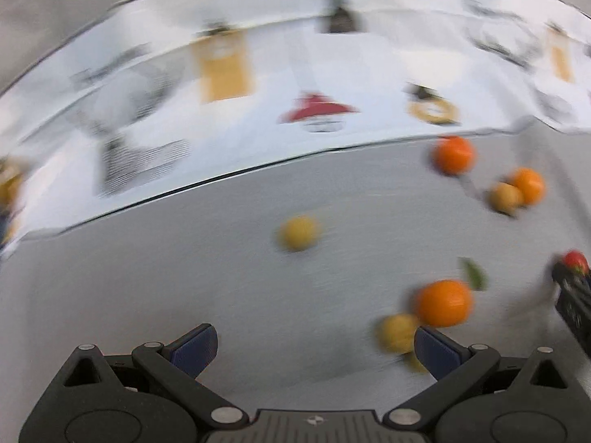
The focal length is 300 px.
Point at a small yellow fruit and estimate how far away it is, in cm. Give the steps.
Pixel: (397, 330)
Edge pixels: (393, 352), (402, 313)
Size in pixels = √((402 − 393)² + (352 − 313)²) = 40 px
Real size ≈ 2.8 cm
Distance = focal length × real size ÷ size in pixels = 300 × 2.8 ÷ 40 = 21.0 cm
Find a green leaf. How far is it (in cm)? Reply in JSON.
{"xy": [476, 276], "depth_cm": 22.3}
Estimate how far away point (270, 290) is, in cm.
22.7
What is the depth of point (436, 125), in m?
0.305
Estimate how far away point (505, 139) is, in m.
0.295
